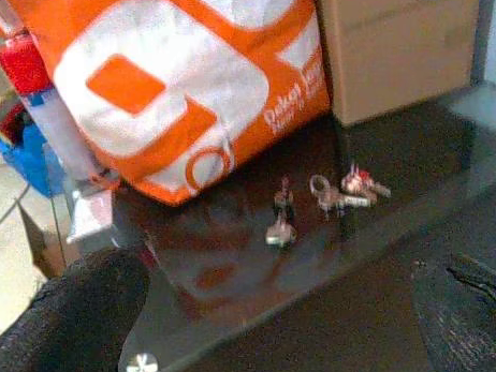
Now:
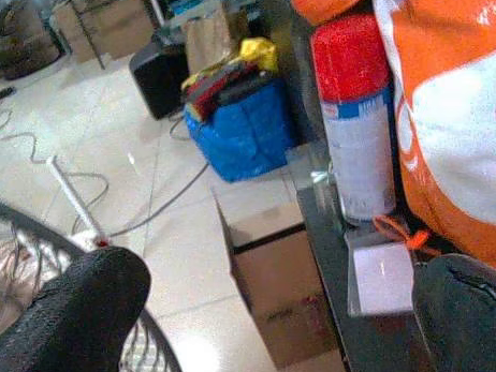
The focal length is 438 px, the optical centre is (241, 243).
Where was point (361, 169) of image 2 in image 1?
[65, 144]
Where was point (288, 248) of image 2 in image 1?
hidden
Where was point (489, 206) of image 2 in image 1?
[117, 146]
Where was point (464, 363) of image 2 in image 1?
on the gripper
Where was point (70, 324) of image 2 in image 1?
on the gripper
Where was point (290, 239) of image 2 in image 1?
hidden
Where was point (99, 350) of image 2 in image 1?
on the gripper
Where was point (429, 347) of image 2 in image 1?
on the gripper
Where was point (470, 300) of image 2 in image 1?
on the gripper
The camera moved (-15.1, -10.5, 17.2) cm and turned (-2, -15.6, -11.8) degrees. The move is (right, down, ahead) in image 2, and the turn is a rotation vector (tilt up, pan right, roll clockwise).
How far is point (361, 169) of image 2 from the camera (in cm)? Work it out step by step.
Match in image 1: (65, 144)
Lens distortion: small
With the camera's turn undone = (65, 144) rotated by (2, 15.6, 11.8) degrees = (215, 114)
Parallax in x = 215 - 361 = -146 px
Pixels from centre = 215 - 241 = -26 px
Depth = (focal length * move right - pixels from centre * move ahead) / parallax = (438 * (-15.1) - (-26) * 17.2) / (-146) = (-6613.8 - (-447.2)) / (-146) = -6166.6 / (-146) = 42.2 cm
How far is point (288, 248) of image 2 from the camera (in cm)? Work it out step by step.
Match in image 1: hidden, so can't triangulate
Estimated depth: about 94.9 cm
